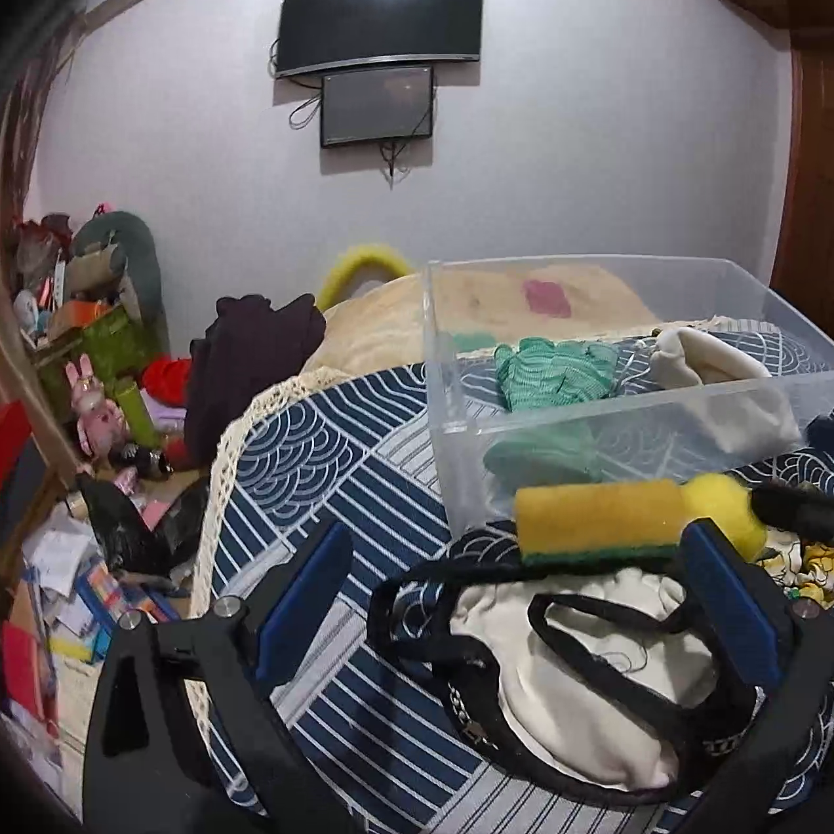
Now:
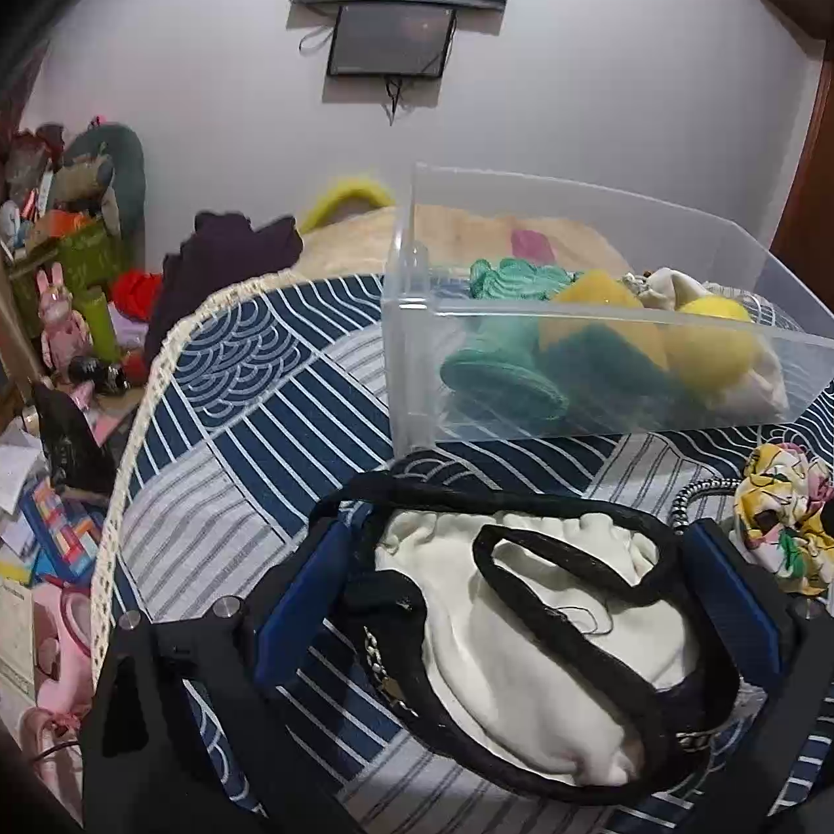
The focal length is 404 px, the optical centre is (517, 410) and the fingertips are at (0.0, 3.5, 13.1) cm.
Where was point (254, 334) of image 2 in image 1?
[306, 437]
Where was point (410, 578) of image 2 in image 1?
[480, 640]
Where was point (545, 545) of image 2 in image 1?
[586, 603]
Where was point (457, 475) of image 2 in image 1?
[507, 549]
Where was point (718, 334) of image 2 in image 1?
[724, 396]
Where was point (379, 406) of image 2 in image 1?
[432, 496]
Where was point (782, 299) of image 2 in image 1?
[787, 325]
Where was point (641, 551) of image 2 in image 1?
[669, 593]
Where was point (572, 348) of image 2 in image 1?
[595, 429]
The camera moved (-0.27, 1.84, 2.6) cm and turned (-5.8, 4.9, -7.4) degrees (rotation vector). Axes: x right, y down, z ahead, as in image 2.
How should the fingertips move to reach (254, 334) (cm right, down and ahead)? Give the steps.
Same point in image 1: (306, 437)
Lens distortion: too large to triangulate
Estimated depth ≈ 19.2 cm
Right of the camera ≈ -15.0 cm
Down from the camera ≈ -4.3 cm
From the fingertips = (right, down, depth) - fingertips = (-15.0, -4.3, 19.2) - (0.0, 3.5, 13.1) = (-15.0, -7.8, 6.1) cm
Would closing now pinch that exact spot? no
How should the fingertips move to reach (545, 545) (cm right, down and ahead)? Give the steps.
Same point in image 1: (586, 603)
Lens distortion: too large to triangulate
Estimated depth ≈ 11.4 cm
Right of the camera ≈ 0.8 cm
Down from the camera ≈ 4.0 cm
From the fingertips = (right, down, depth) - fingertips = (0.8, 4.0, 11.4) - (0.0, 3.5, 13.1) = (0.8, 0.5, -1.7) cm
Would closing now pinch that exact spot? yes
